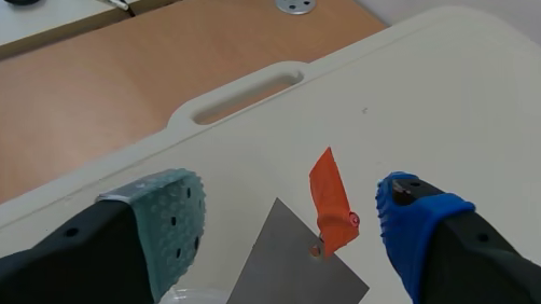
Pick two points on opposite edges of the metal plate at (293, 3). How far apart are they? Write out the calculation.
Actual size ≈ 7.2 cm
Opposite edges: (276, 2), (315, 2)
Size in the image = 315 − 276 = 39 px
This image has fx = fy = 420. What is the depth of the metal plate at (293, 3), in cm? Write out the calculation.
Distance from the camera = focal length × actual size / size in the image = 420 × 7.2 / 39 = 77.5 cm
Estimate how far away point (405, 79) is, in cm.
37.3
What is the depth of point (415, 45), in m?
0.398
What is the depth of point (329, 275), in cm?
13.5
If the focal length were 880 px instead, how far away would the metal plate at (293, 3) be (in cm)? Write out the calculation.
Distance from the camera = focal length × actual size / size in the image = 880 × 7.2 / 39 = 162.5 cm
